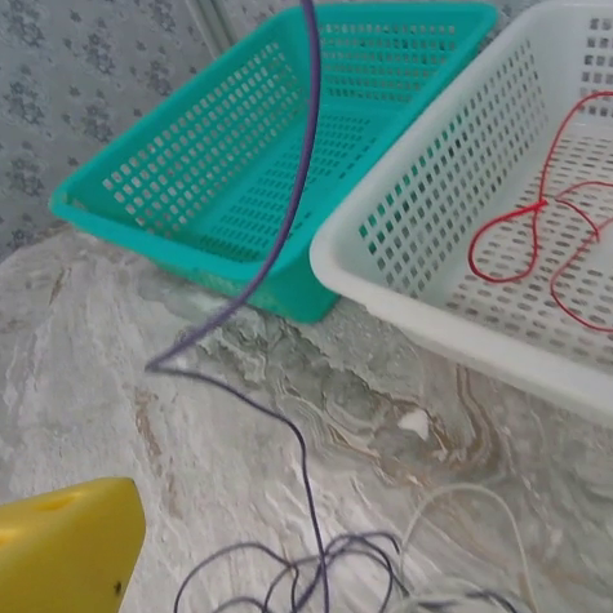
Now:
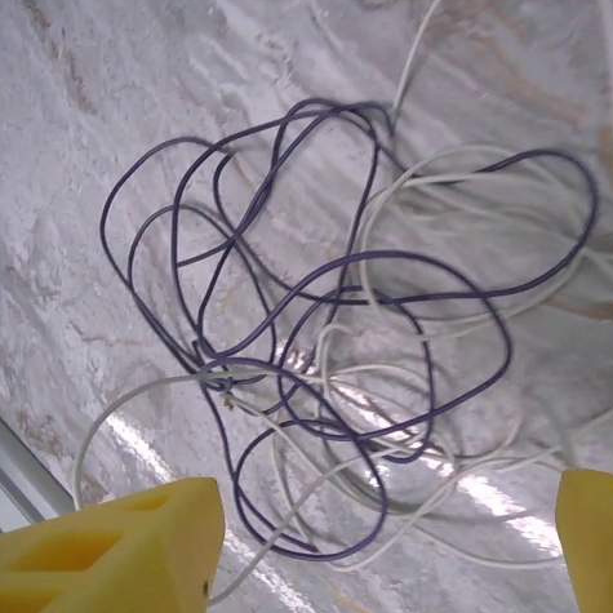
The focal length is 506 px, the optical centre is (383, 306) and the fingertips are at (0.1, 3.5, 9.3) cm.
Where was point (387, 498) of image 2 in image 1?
out of view
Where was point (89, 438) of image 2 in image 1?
out of view
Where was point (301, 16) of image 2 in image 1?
[346, 483]
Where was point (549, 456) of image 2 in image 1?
out of view
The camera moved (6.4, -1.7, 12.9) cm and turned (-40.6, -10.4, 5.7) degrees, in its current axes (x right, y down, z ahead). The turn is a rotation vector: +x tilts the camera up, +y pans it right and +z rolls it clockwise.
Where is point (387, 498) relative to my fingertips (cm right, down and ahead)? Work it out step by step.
Same point in image 1: out of view, so can't triangulate
Depth ≈ 16.9 cm
Right of the camera = (x − centre x) × depth / focal length = (387 − 383) × 16.9 / 506 = 0.1 cm
Down from the camera = (y − centre y) × depth / focal length = (498 − 306) × 16.9 / 506 = 6.4 cm
From the fingertips = (right, down, depth) − fingertips = (0.1, 6.4, 16.9) − (0.1, 3.5, 9.3) = (0.0, 2.9, 7.6) cm
If I closed now, would that point be between the fingertips? no
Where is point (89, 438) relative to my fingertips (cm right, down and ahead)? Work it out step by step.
Same point in image 1: out of view, so can't triangulate
Depth ≈ 21.6 cm
Right of the camera ≈ -12.7 cm
Down from the camera ≈ 5.7 cm
From the fingertips = (right, down, depth) − fingertips = (-12.7, 5.7, 21.6) − (0.1, 3.5, 9.3) = (-12.8, 2.2, 12.3) cm
If I closed now, would that point be between the fingertips? no
